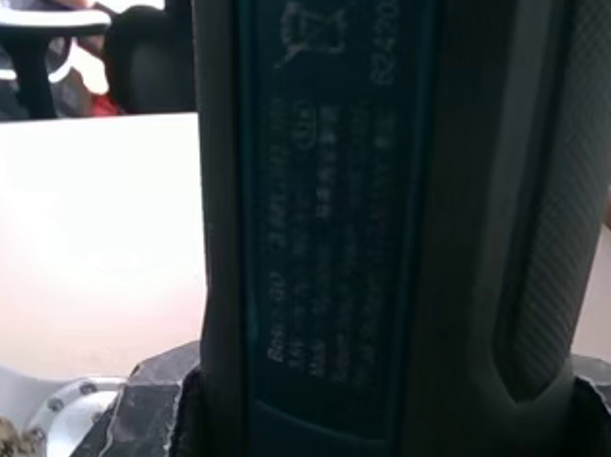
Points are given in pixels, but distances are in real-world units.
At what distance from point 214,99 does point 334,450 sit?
32 mm

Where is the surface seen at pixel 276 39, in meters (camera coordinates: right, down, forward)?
(-0.002, -0.014, 0.057)

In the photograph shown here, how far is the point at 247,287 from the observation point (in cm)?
6.4

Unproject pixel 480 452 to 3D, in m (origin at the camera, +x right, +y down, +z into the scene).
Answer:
(0.015, 0.020, 0.066)

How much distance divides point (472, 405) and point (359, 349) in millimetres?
11

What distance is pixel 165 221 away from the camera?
0.505m

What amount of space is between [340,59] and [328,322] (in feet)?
0.068

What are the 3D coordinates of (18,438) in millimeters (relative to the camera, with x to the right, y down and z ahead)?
(-84, 61, 218)

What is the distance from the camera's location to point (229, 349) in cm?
6.8

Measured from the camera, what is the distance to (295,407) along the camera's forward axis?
6.6cm

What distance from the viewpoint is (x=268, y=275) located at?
62mm

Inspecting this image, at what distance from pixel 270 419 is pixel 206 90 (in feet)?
0.096

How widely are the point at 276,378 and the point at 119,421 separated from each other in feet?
0.057

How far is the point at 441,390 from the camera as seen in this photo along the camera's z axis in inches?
2.44

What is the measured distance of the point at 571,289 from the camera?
6.4cm

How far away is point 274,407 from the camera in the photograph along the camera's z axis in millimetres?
67

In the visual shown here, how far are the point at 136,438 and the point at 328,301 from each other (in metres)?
0.023

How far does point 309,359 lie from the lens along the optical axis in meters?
0.063
